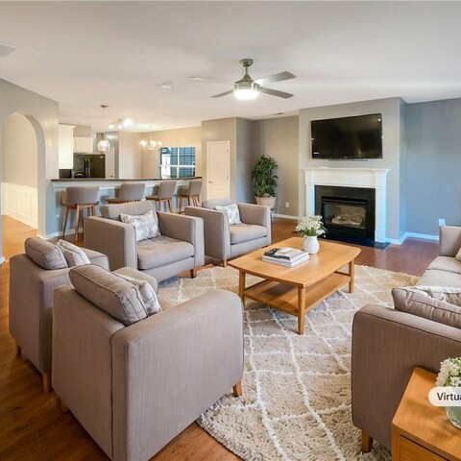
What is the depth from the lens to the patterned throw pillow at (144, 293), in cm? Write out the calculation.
Edge pixels: (116, 272), (151, 315)
True size parallel to the image plane ≈ 27.3 cm
Size in the image = √((151 − 116)² + (315 − 272)²) = 55 px
Focal length ≈ 350 px
Distance = focal length × true size ÷ size in the image = 350 × 27.3 ÷ 55 = 173.7 cm
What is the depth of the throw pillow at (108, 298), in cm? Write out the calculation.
Edge pixels: (71, 268), (147, 317)
True size parallel to the image plane ≈ 41.5 cm
Size in the image = √((147 − 71)² + (317 − 268)²) = 90 px
Distance = focal length × true size ÷ size in the image = 350 × 41.5 ÷ 90 = 161.4 cm
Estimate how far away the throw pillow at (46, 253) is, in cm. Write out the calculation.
Edge pixels: (24, 244), (67, 266)
True size parallel to the image plane ≈ 30.5 cm
Size in the image = √((67 − 24)² + (266 − 244)²) = 48 px
Distance = focal length × true size ÷ size in the image = 350 × 30.5 ÷ 48 = 222.4 cm
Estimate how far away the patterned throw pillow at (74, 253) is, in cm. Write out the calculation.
Edge pixels: (57, 242), (90, 263)
True size parallel to the image plane ≈ 26.8 cm
Size in the image = √((90 − 57)² + (263 − 242)²) = 39 px
Distance = focal length × true size ÷ size in the image = 350 × 26.8 ÷ 39 = 240.5 cm
